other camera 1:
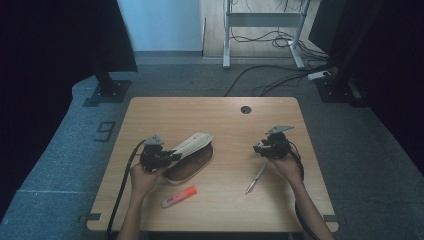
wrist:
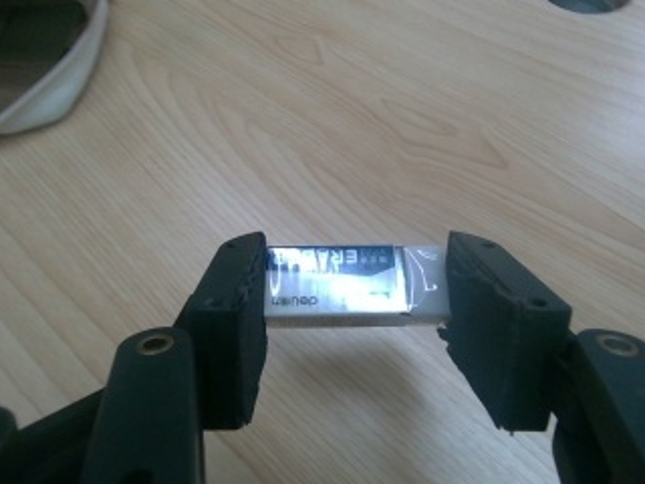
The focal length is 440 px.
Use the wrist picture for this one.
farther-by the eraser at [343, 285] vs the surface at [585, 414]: 2.8 cm.
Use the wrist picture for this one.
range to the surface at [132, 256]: 16.7 cm.
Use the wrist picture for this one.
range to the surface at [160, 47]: 22.4 cm.
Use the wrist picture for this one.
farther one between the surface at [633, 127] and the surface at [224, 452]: The surface at [633, 127].
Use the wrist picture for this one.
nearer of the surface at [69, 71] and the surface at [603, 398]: The surface at [603, 398].
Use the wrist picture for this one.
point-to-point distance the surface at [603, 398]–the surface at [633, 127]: 17.7 cm.
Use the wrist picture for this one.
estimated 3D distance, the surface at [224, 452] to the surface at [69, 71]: 18.0 cm.
